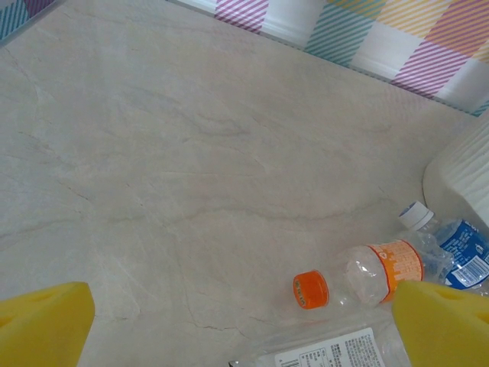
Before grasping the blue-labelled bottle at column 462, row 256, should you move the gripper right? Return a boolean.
True
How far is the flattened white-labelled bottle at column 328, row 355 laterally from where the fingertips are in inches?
right 2.5
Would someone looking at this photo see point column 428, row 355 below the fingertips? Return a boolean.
True
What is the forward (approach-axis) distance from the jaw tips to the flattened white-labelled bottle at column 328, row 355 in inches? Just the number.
2.8
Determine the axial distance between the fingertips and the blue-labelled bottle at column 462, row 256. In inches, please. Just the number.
6.4
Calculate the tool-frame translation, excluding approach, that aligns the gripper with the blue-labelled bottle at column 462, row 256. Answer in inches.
right 8.6 / down 4.7
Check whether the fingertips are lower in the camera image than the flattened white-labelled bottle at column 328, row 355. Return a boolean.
False
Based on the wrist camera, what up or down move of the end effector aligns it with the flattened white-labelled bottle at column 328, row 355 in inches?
down 5.3
